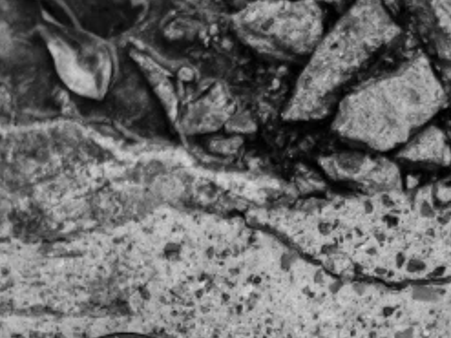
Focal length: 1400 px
Q1. How long does the stone fragment located at (342, 57) measure from end to end (cm)?
A1. Approximately 6.2 cm.

Q2. Checking: how far is the stone fragment located at (342, 57) from my camera right now (cm)?
A2. Approximately 60.5 cm.

